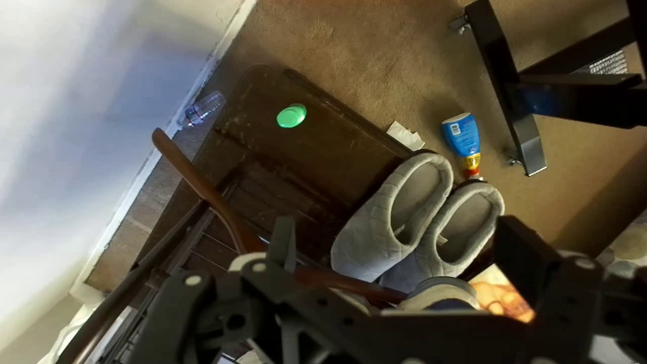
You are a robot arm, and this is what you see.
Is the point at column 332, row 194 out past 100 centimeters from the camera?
No
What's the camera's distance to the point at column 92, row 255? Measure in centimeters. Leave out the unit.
140.8
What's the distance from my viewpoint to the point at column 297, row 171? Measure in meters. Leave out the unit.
0.594
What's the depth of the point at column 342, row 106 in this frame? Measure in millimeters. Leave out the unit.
1270
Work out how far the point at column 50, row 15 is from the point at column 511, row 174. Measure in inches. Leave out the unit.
56.6
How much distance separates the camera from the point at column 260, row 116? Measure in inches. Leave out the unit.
22.3
